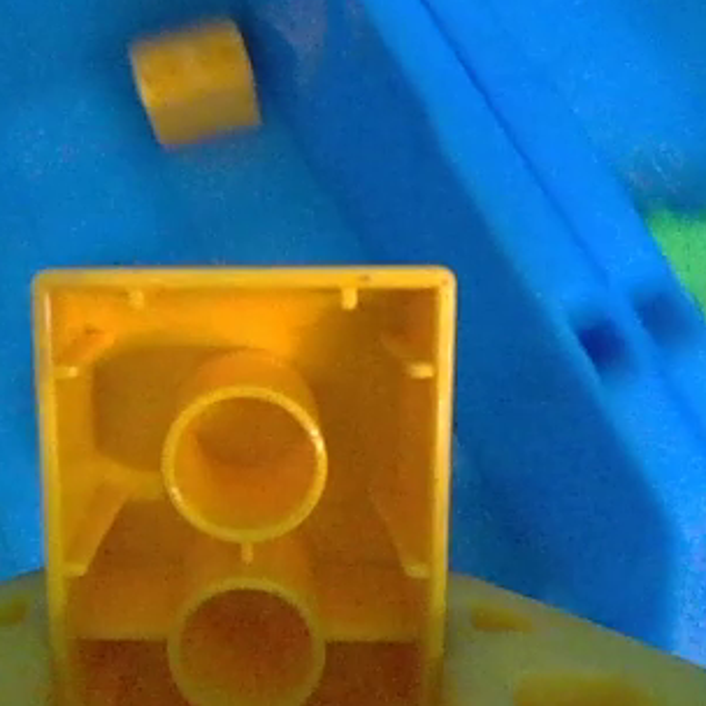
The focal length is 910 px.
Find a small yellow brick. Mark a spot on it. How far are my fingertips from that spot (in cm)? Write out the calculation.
Where the fingertips would meet: at (246, 623), depth ~ 9.3 cm
Small yellow brick: at (193, 80), depth ~ 25.8 cm
Ahead = object depth - fingertip depth = 25.8 - 9.3 = 16.5 cm
Right of the fingertips ~ -1.3 cm
Down from the fingertips ~ -9.4 cm
Distance = sqrt(ahead**2 + right**2 + down**2) = sqrt(16.5**2 + (-1.3)**2 + (-9.4)**2) = 19.0 cm
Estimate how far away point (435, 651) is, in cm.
7.2
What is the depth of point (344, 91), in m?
0.199
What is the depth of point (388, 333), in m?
0.082
